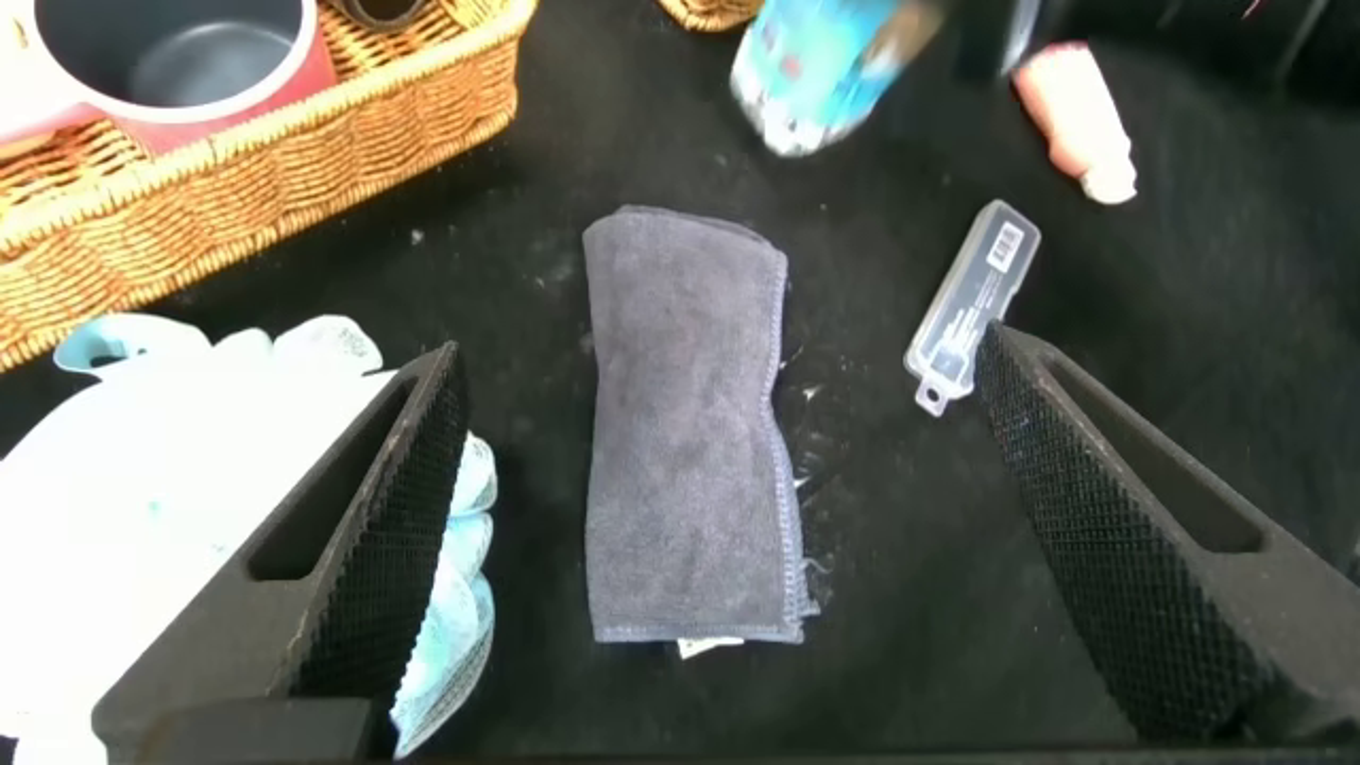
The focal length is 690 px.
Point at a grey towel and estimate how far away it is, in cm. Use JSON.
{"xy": [691, 506], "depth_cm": 27.2}
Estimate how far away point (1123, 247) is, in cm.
42.2
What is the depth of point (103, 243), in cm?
22.5
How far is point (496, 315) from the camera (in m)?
0.300
